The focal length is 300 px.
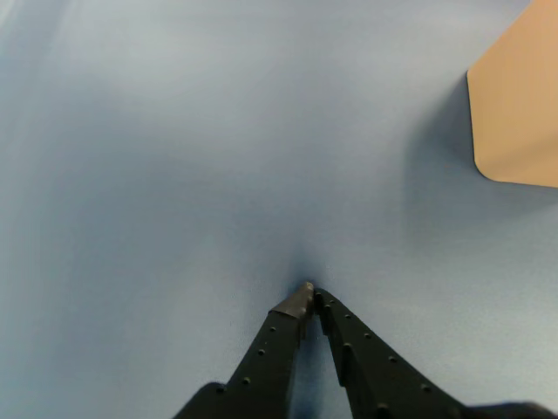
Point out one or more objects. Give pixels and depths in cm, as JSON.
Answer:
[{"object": "box", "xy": [519, 113], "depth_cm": 11.4}]

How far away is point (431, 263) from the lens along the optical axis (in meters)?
0.134

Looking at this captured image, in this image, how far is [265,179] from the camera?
149 millimetres

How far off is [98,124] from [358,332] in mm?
162

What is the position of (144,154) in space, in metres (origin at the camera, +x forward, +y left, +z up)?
(0.156, 0.068, 0.030)

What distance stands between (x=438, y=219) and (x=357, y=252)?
40mm

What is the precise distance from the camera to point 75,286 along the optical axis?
144 millimetres

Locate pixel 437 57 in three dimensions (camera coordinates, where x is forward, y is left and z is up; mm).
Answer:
(157, -83, 81)

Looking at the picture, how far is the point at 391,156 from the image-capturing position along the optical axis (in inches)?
5.78

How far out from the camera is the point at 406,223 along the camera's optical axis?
0.455 feet

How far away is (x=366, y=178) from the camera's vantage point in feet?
0.476

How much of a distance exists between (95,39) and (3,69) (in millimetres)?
59

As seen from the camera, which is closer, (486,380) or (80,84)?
(486,380)

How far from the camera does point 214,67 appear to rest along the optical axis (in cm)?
16.5

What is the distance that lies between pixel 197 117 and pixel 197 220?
55 millimetres

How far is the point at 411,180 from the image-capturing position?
14.3 centimetres
